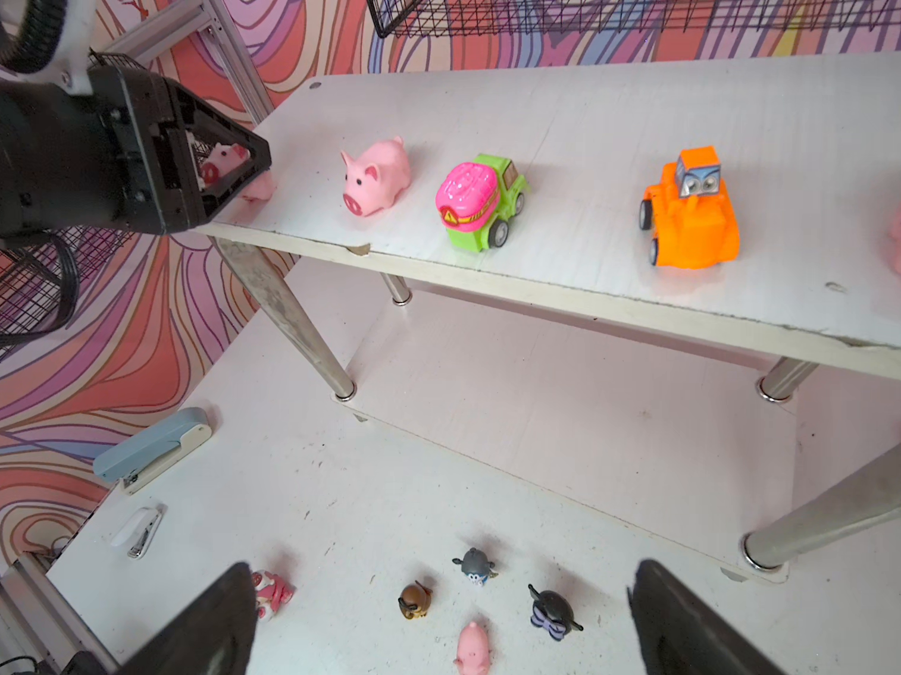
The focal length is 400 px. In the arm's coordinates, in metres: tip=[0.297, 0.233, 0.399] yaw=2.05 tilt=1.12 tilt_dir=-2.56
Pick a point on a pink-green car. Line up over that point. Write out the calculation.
Pink-green car: at (479, 200)
Spot straight below the gripper: (518, 660)
Error right in the image: about 0.015 m, ignoring height (the point only appears left of the landing spot because of the viewpoint)
Error up in the image: about 0.151 m
Image right, in the arm's axes = (cos(yaw), sin(yaw)) = (cos(2.05), sin(2.05)) = (-0.461, 0.887)
Image up, in the arm's axes = (-sin(yaw), cos(yaw)) = (-0.887, -0.461)
Move = error right * image right + error up * image up = 0.015 * (-0.461, 0.887) + 0.151 * (-0.887, -0.461) = (-0.141, -0.056) m
Target = tip + move = (0.297, 0.233) + (-0.141, -0.056) = (0.156, 0.177) m
Length of the move = sqrt((-0.141)^2 + (-0.056)^2) = 0.152 m
Lined up before moving (within 0.02 m)? 0.152 >= 0.02, so no
